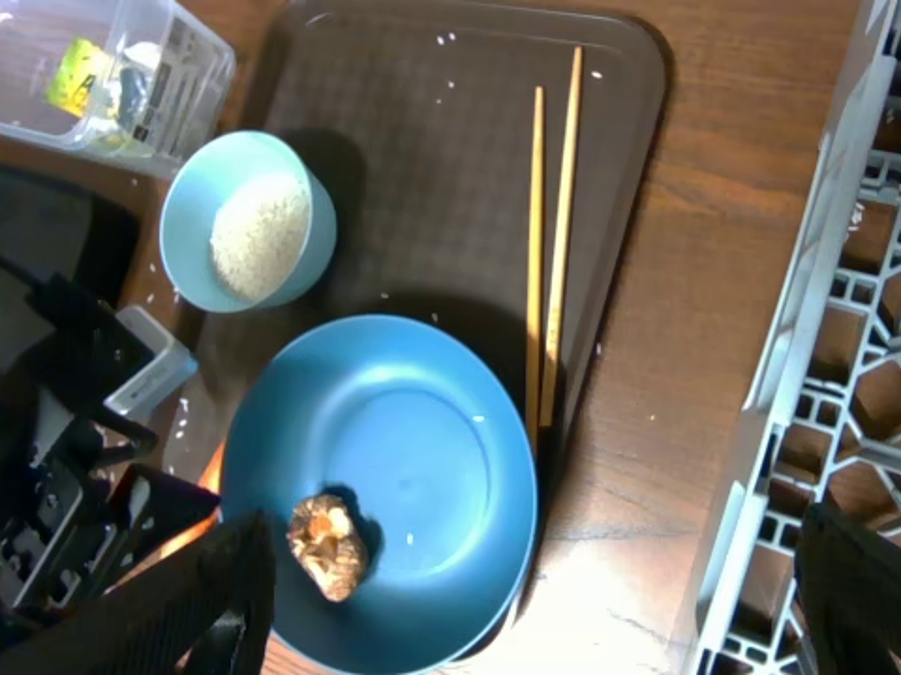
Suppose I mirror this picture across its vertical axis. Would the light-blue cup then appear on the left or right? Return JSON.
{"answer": "right"}
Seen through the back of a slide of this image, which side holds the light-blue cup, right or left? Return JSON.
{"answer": "right"}
